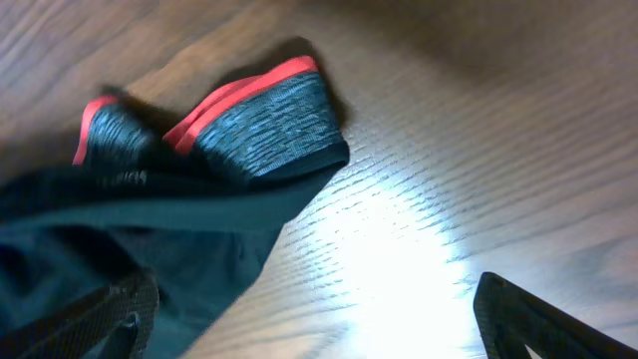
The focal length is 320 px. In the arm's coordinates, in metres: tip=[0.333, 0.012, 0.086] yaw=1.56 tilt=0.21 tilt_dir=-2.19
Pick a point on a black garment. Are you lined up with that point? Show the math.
Black garment: pixel (154, 208)
Going straight down, the gripper lands at: (346, 188)
Offset right in the image ≈ -0.093 m
Offset up in the image ≈ -0.002 m
Image right, in the arm's axes = (cos(yaw), sin(yaw)) = (cos(1.56), sin(1.56)) = (0.011, 1.000)
Image up, in the arm's axes = (-sin(yaw), cos(yaw)) = (-1.000, 0.011)
Move = offset right * image right + offset up * image up = -0.093 * (0.011, 1.000) + (-0.002) * (-1.000, 0.011) = (0.001, -0.093) m
Goal = tip + move = (0.333, 0.012) + (0.001, -0.093) = (0.334, -0.081) m
Length of the move = sqrt(0.001^2 + (-0.093)^2) = 0.093 m
Lined up (within 0.02 m)? 0.093 >= 0.02, so no
